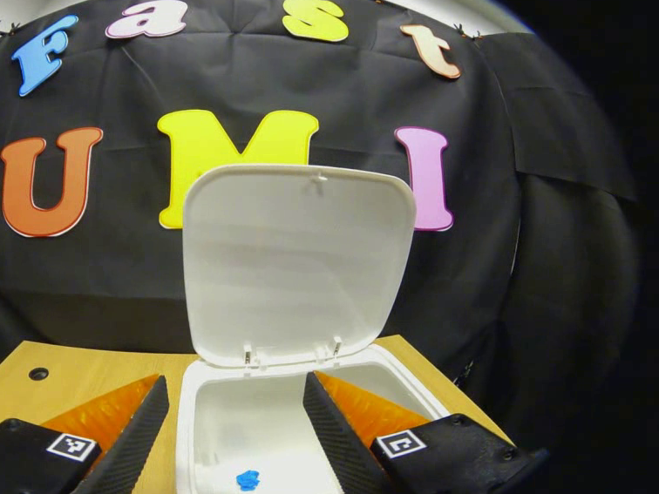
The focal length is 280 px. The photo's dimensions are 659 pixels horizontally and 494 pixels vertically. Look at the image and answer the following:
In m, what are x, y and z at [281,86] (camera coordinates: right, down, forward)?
(-0.078, -0.428, 0.553)

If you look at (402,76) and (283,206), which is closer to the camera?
(283,206)

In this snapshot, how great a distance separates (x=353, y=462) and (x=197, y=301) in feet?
0.53

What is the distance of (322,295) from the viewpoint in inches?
8.46

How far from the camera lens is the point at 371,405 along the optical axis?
106mm

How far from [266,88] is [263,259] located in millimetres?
557

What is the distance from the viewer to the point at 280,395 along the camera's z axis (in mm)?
222

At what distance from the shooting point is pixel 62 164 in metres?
0.36

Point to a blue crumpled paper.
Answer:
(248, 480)

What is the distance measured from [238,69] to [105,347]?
841 mm

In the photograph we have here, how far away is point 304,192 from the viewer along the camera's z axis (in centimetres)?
17.8

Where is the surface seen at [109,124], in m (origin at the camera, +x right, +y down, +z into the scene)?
(-0.432, -0.319, 0.401)

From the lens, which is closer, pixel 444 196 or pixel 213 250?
pixel 213 250

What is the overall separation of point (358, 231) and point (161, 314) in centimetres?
54.1

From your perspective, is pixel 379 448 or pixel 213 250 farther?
pixel 213 250

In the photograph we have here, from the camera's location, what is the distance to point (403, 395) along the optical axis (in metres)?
0.20

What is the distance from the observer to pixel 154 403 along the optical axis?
0.299 ft

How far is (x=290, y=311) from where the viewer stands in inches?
8.26
